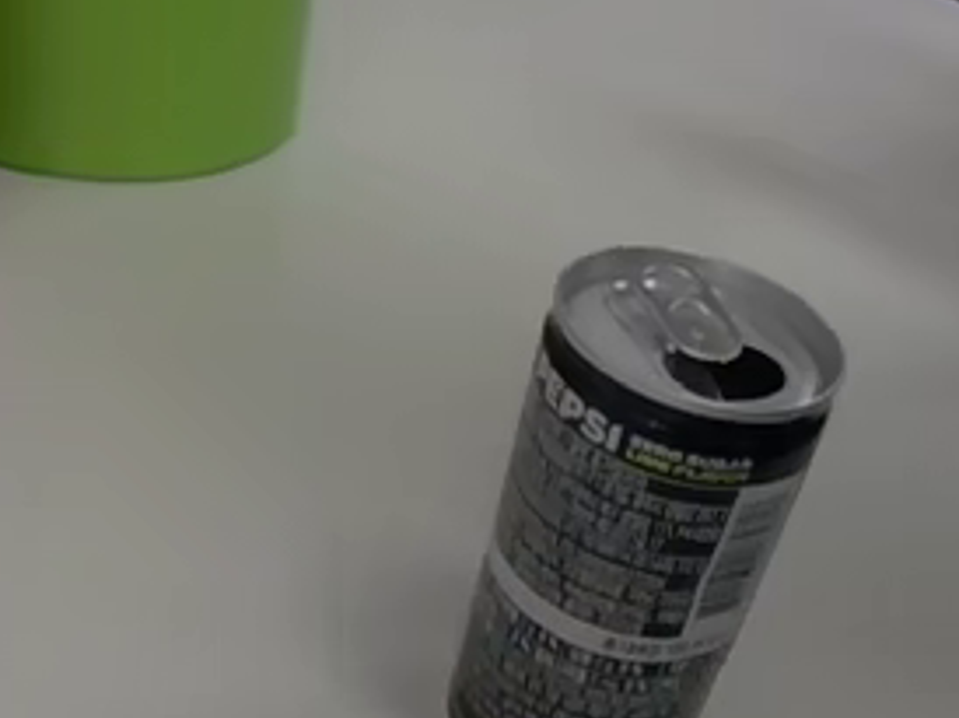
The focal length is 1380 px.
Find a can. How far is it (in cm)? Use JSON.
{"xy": [659, 439], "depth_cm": 22.4}
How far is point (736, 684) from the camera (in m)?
0.322
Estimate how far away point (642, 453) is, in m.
0.226
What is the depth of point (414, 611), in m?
0.320
